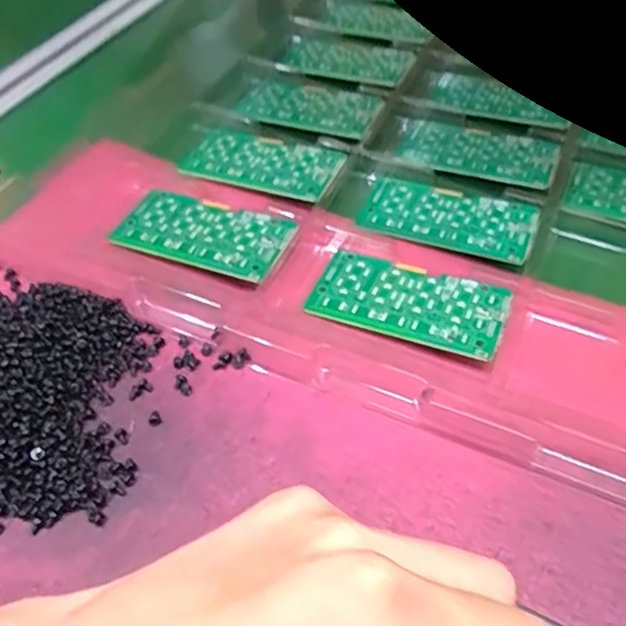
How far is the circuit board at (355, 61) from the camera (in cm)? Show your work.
Edge pixels: (285, 51), (406, 70)
Actual span: about 9.2 cm
Apparent span = sqrt((406 - 285)^2 + (70 - 51)^2) = 122 px
Focal length: about 640 px
Depth = focal length * actual span / apparent span = 640 * 9.2 / 122 = 48.3 cm
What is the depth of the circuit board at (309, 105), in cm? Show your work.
Edge pixels: (243, 96), (373, 120)
Actual span: about 9.1 cm
Apparent span = sqrt((373 - 243)^2 + (120 - 96)^2) = 132 px
Depth = focal length * actual span / apparent span = 640 * 9.1 / 132 = 44.1 cm
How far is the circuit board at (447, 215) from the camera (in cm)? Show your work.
Edge pixels: (367, 198), (534, 238)
Actual span: about 9.6 cm
Apparent span = sqrt((534 - 367)^2 + (238 - 198)^2) = 172 px
Depth = focal length * actual span / apparent span = 640 * 9.6 / 172 = 35.7 cm
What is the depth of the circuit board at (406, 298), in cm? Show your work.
Edge pixels: (318, 277), (504, 327)
Actual span: about 9.6 cm
Apparent span = sqrt((504 - 318)^2 + (327 - 277)^2) = 193 px
Depth = focal length * actual span / apparent span = 640 * 9.6 / 193 = 31.8 cm
